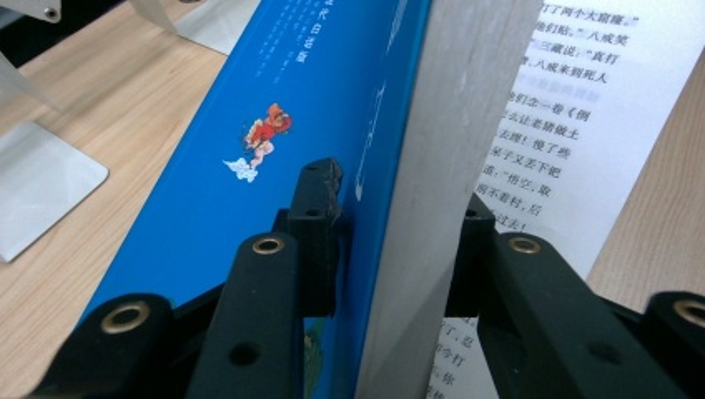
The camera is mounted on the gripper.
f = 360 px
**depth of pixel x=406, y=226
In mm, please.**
approximately 66 mm

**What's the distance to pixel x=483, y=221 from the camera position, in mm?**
approximately 78 mm

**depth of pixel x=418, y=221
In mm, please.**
approximately 67 mm

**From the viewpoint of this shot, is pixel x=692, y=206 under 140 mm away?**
no

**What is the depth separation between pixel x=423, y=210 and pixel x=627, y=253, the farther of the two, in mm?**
approximately 111 mm

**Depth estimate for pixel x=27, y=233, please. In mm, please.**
approximately 242 mm

